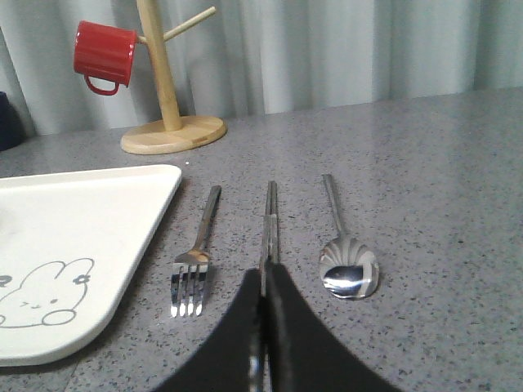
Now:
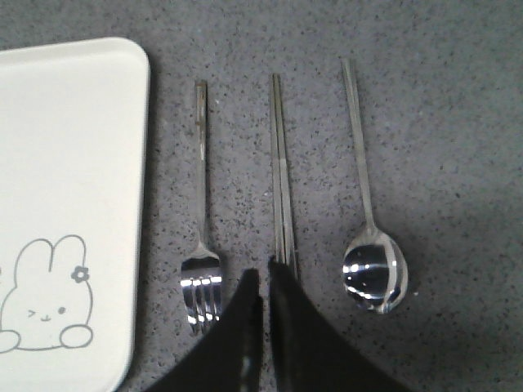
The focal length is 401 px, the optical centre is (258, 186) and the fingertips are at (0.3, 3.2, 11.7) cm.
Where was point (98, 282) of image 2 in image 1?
[95, 283]
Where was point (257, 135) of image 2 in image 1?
[255, 208]
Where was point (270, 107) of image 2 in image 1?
[267, 194]
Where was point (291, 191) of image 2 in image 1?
[279, 232]
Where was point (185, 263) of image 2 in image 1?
[178, 258]
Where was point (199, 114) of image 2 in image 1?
[212, 199]
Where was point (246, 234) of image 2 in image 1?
[236, 256]
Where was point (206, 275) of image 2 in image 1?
[195, 263]
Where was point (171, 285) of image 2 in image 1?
[161, 286]
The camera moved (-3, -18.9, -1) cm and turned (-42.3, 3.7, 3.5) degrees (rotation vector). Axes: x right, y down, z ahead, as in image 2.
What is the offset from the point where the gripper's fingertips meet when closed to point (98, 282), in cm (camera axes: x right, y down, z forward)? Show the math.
Same point in image 1: (95, 283)
Lens distortion: small
Corrected for the turn = (95, 283) rotated by (42.3, -3.7, -3.5) degrees = (42, -22)
Disparity in y = -22 - 282 = -304 px
Pixels from centre = -22 - 186 = -208 px
Depth = (focal length · move down - pixels from centre · move ahead) / disparity = (401 · (-18.9) - (-208) · (-1)) / (-304) = (-7578.9 - 208) / (-304) = -7786.9 / (-304) = 25.6 cm
Right of the camera = (x - centre x) · depth / focal length = (98 - 258) · 25.6 / 401 = -10.2 cm
Down from the camera = (y - centre y) · depth / focal length = (282 - 186) · 25.6 / 401 = 6.1 cm
Offset = (right, down, depth) - fingertips = (-10.2, 6.1, 25.6) - (0.3, 3.2, 11.7) = (-10.5, 2.9, 13.9) cm
Would closing now pinch that exact spot? no
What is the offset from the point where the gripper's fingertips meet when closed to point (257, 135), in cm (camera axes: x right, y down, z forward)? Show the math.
Same point in image 1: (255, 208)
Lens distortion: small
Corrected for the turn = (255, 208) rotated by (42.3, -3.7, -3.5) degrees = (213, -140)
Disparity in y = -140 - 135 = -275 px
Pixels from centre = -140 - 186 = -326 px
Depth = (focal length · move down - pixels from centre · move ahead) / disparity = (401 · (-18.9) - (-326) · (-1)) / (-275) = (-7578.9 - 326) / (-275) = -7904.9 / (-275) = 28.7 cm
Right of the camera = (x - centre x) · depth / focal length = (257 - 258) · 28.7 / 401 = -0.1 cm
Down from the camera = (y - centre y) · depth / focal length = (135 - 186) · 28.7 / 401 = -3.7 cm
Offset = (right, down, depth) - fingertips = (-0.1, -3.7, 28.7) - (0.3, 3.2, 11.7) = (-0.4, -6.9, 17.0) cm
Would closing now pinch that exact spot? no
